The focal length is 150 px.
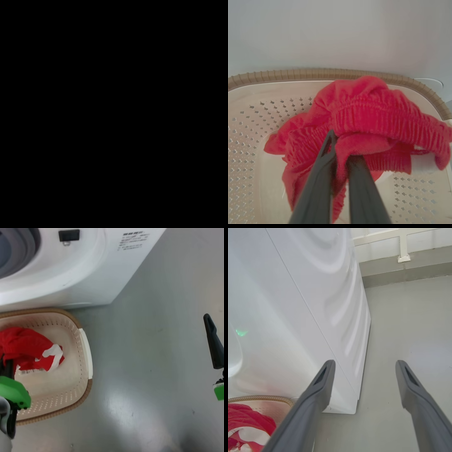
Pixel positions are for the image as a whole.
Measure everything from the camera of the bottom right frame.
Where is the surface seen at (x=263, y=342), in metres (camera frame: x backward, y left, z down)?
(-0.241, 0.113, 0.004)

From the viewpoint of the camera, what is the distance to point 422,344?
21.47 inches

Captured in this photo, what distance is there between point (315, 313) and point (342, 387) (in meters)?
0.18

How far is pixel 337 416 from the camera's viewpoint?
46.0cm

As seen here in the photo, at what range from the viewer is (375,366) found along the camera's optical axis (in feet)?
1.79

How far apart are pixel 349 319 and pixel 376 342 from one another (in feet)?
0.83

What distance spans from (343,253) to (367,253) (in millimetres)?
792

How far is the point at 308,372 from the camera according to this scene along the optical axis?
0.924 ft

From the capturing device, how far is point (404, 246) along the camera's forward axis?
92.5 cm

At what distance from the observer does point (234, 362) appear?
346 millimetres

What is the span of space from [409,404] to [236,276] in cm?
19.4

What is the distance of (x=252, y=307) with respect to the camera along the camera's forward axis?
194mm

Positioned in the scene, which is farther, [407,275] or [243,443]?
[407,275]

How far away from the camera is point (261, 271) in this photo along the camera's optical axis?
6.65 inches

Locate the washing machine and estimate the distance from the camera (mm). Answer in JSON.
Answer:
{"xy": [286, 306], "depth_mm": 196}

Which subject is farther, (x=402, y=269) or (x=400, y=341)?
(x=402, y=269)

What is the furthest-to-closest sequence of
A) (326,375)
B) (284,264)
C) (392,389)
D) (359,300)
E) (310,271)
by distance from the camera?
(359,300)
(392,389)
(310,271)
(284,264)
(326,375)

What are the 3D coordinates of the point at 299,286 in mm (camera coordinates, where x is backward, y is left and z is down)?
(-221, 54, -72)
